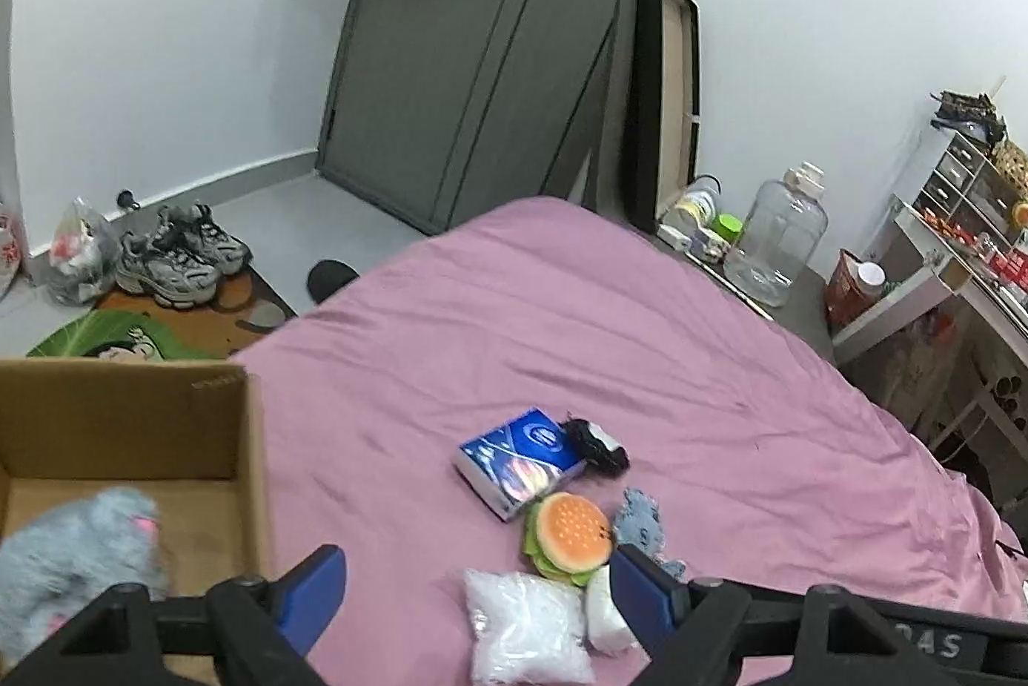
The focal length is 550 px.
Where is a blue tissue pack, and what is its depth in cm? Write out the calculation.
Position in the image: (521, 461)
Endpoints: (497, 427), (541, 496)
Span in the image = sqrt((541 - 497)**2 + (496 - 427)**2) = 82 px
Real span ~ 5.3 cm
Distance from the camera = focal length * real span / span in the image = 550 * 5.3 / 82 = 35.5 cm
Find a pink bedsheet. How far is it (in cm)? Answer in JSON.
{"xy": [780, 478], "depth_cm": 43.0}
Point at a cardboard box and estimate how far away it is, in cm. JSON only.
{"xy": [27, 438], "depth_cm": 21.1}
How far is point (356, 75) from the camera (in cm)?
129.3
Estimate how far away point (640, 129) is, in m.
0.71
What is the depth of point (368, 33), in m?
1.20
